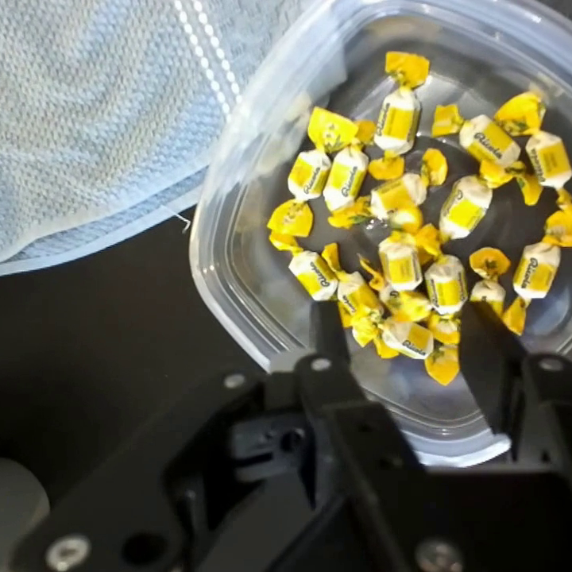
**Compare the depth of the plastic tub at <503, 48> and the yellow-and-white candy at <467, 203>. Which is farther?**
The yellow-and-white candy

